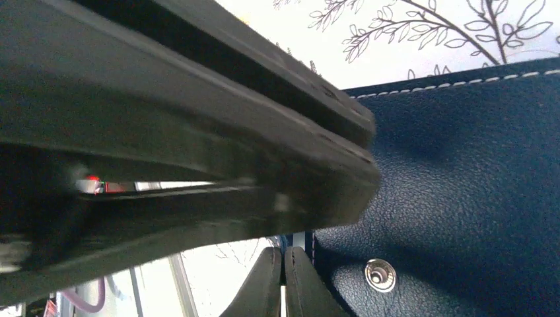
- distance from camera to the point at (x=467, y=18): 8cm.
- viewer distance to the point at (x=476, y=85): 7cm.
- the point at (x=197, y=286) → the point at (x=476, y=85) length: 20cm.
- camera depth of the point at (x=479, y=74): 7cm.
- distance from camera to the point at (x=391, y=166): 9cm.
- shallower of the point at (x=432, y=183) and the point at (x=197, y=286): The point at (x=432, y=183).
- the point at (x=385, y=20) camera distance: 10cm.
